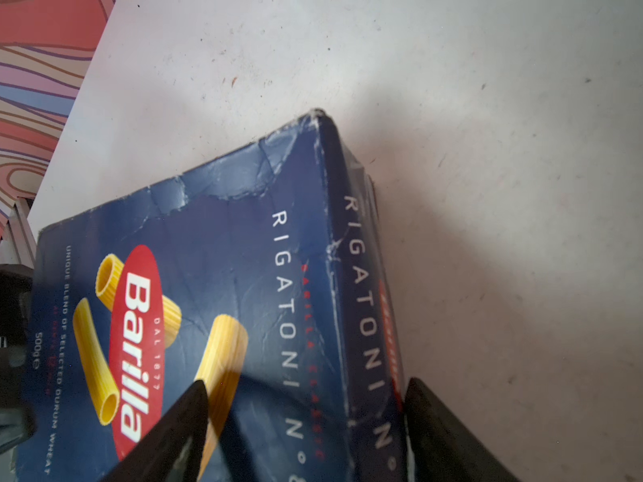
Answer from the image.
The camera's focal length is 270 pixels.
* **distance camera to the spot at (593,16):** 12.0 cm
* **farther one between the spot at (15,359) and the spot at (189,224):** the spot at (15,359)
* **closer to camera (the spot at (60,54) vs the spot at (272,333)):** the spot at (272,333)
